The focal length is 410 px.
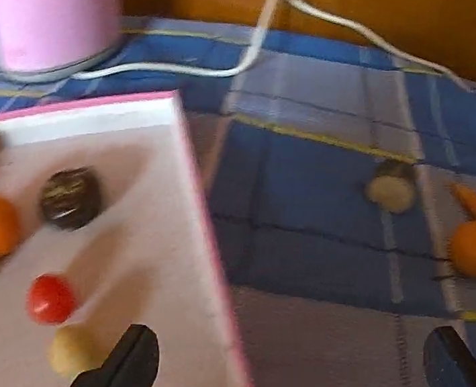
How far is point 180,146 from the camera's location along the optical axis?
0.272m

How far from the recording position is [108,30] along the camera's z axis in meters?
0.385

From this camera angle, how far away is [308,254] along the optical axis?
24.8 cm

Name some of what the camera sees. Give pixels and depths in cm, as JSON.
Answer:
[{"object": "pink-edged shallow tray", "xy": [166, 219], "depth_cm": 25.1}]

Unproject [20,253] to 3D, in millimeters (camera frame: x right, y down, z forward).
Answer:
(-134, 34, 225)

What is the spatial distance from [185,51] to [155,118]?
147 mm

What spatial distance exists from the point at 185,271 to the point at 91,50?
266 mm

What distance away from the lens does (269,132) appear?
333 millimetres

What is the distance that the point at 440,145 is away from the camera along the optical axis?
356 millimetres

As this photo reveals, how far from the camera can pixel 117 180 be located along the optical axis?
0.275 metres

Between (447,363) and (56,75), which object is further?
(56,75)

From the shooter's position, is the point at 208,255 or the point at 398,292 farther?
the point at 398,292

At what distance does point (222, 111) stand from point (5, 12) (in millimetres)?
236

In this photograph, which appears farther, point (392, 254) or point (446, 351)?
point (392, 254)

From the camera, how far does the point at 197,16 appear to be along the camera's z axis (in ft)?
1.673

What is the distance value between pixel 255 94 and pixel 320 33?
18.8 cm

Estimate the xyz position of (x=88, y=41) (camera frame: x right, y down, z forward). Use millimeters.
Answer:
(-150, -150, 370)

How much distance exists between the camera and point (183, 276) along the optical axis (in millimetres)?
222
